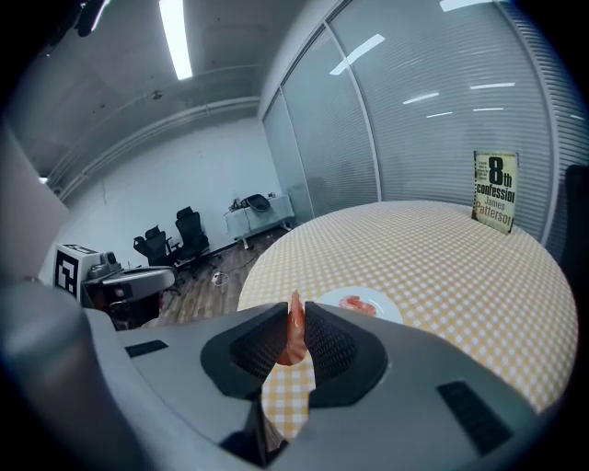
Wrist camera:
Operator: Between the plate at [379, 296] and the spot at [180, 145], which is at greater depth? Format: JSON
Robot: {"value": "spot at [180, 145]"}
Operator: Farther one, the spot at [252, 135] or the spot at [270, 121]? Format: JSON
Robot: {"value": "spot at [252, 135]"}
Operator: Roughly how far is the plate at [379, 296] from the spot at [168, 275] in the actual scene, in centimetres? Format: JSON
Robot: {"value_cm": 33}
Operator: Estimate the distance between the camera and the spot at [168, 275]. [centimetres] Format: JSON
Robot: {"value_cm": 15}
